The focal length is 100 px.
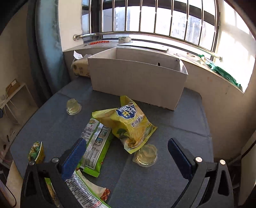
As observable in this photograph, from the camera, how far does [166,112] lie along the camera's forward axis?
264 millimetres

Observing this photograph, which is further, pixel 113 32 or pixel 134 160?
pixel 113 32

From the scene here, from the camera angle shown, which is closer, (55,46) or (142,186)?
(142,186)

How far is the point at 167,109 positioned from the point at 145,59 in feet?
0.80

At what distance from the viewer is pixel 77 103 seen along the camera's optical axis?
256 mm

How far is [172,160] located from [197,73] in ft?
1.23

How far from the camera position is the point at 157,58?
35.5 cm

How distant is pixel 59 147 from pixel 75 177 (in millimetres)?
102

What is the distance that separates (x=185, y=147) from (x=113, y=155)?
16.1cm

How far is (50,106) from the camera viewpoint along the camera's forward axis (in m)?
0.27

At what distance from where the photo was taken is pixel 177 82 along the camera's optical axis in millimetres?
208

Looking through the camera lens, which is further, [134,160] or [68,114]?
[68,114]

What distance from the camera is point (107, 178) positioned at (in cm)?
14.3

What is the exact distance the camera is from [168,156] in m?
0.17

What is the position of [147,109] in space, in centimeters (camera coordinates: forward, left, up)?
(26.9, -5.9, 0.3)

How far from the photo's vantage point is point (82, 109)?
0.26 meters

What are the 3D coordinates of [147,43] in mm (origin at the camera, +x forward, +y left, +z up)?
(641, -174, 545)
